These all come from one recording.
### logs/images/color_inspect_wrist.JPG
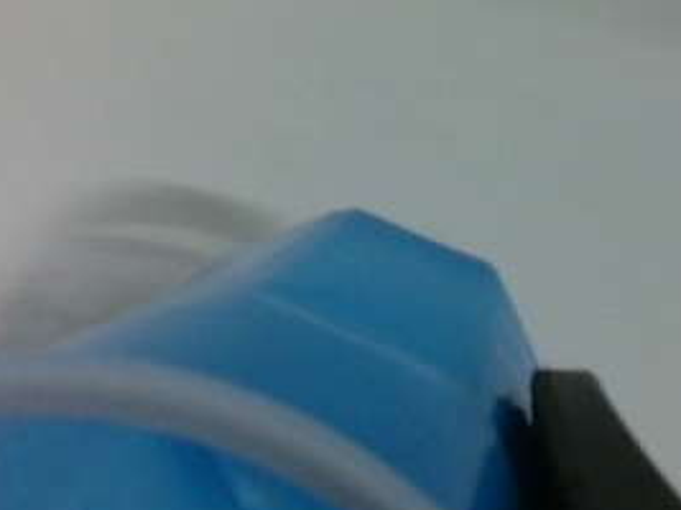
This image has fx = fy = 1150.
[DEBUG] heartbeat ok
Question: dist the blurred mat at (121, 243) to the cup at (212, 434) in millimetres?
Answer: ~99mm

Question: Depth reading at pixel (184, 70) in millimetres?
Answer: Approximately 234mm.

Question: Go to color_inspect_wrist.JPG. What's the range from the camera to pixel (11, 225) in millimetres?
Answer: Close to 247mm.

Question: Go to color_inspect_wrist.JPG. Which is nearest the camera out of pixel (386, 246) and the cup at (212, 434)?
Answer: The cup at (212, 434) is closer to the camera.

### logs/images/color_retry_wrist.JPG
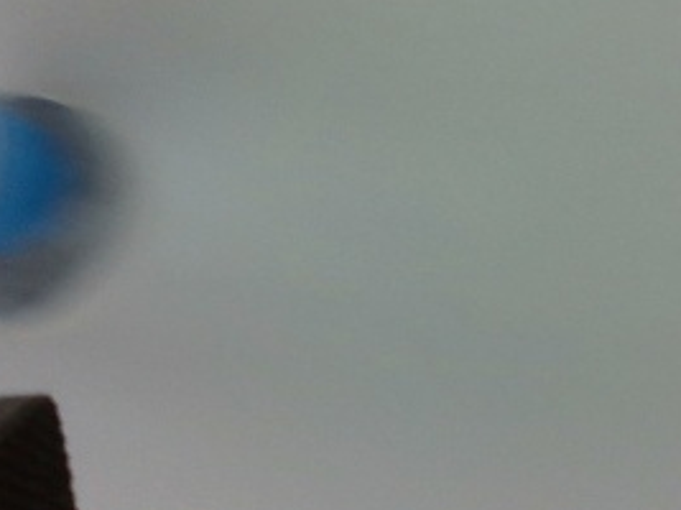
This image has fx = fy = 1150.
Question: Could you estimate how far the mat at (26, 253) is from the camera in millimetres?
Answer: 428mm, roughly.

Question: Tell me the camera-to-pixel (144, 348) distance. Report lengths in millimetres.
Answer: Roughly 418mm.

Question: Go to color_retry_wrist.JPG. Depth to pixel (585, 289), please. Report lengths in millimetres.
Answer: Pixel (585, 289) sits about 378mm away.

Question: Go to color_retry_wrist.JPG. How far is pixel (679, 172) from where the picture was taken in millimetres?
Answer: I'd estimate 374mm.

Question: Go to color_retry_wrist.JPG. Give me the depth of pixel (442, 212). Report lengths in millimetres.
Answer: I'd estimate 394mm.

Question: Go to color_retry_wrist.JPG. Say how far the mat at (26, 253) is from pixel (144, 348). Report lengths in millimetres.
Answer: Estimated: 55mm.

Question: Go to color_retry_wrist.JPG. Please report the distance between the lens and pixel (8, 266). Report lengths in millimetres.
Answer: Approximately 433mm.

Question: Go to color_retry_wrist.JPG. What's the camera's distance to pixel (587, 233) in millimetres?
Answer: That's 380mm.

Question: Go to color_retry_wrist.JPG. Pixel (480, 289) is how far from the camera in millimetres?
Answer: 387mm.

